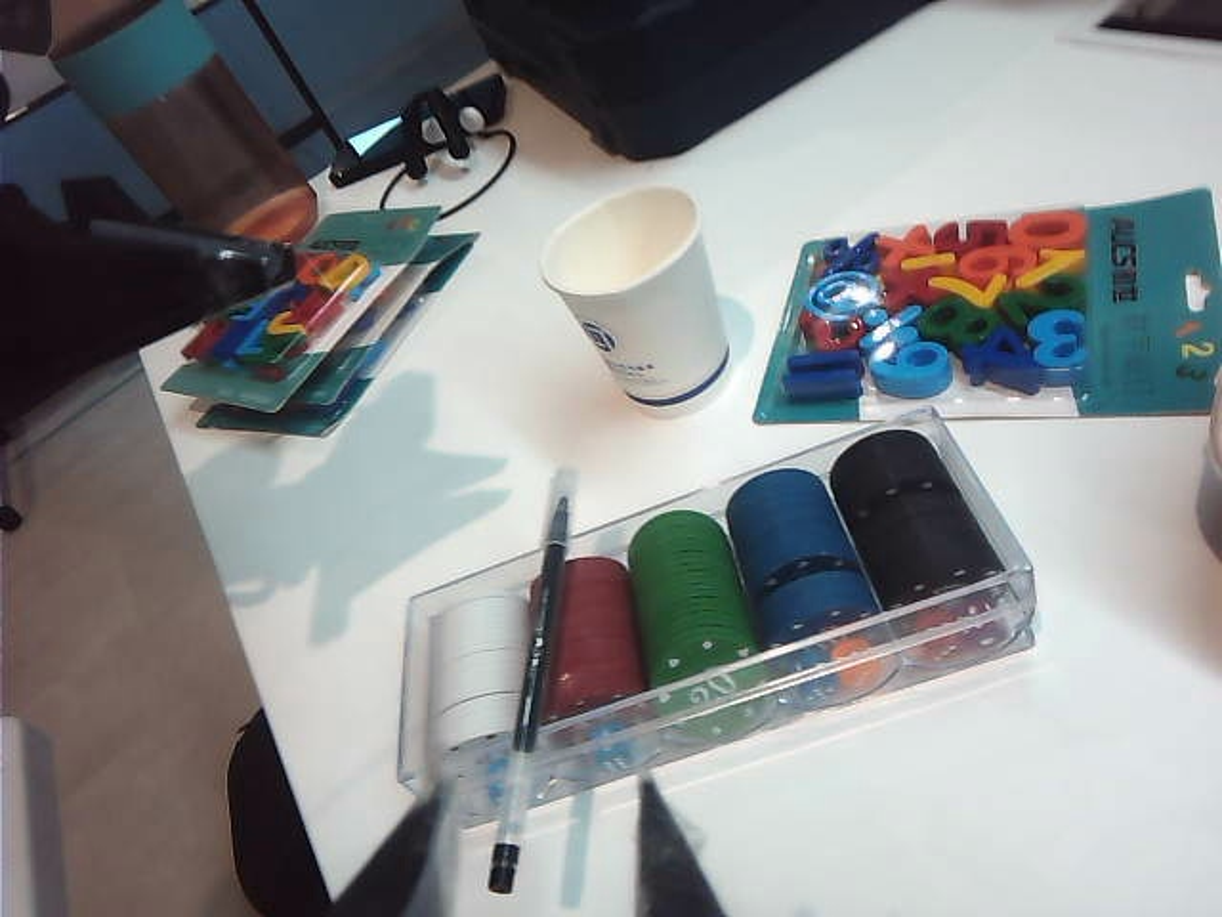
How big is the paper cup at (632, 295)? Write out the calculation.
Actual span ~ 9.9 cm
Edges: (609, 197), (659, 411)
Span in pixels = sqrt((659 - 609)**2 + (411 - 197)**2) = 220 px
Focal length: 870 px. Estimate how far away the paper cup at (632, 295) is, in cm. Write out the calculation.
Distance = focal length * actual span / span in pixels = 870 * 9.9 / 220 = 39.1 cm
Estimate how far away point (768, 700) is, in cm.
27.9
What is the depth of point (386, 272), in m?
0.547
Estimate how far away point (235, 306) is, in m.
0.271
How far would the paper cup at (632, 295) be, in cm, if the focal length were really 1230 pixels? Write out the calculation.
Distance = focal length * actual span / span in pixels = 1230 * 9.9 / 220 = 55.4 cm
